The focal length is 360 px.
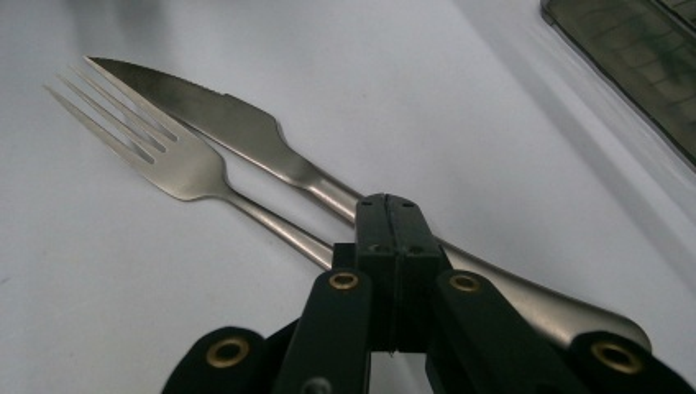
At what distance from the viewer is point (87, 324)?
0.358 ft

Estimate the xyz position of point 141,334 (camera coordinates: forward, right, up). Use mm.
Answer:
(107, -62, -41)

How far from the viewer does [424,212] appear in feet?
0.394

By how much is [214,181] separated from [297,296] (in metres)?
0.051

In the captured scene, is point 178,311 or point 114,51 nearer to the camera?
point 178,311

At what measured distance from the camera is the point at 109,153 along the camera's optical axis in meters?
0.137

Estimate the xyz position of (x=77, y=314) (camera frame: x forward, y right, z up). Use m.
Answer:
(0.111, -0.084, -0.037)

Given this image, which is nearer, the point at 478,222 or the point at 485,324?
the point at 485,324

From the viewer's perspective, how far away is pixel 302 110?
0.141m

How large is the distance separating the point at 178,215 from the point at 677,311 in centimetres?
15.9

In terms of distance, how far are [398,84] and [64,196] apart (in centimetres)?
13.3

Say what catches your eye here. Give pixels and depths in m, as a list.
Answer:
- knife (247, 130): 0.135 m
- fork (176, 161): 0.131 m

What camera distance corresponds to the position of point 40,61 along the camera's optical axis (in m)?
0.160

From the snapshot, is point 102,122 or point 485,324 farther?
point 102,122

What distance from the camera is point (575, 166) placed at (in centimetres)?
12.5

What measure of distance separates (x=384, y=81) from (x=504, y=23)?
6.3cm

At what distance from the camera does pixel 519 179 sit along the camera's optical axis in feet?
0.406

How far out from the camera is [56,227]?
12.4 centimetres
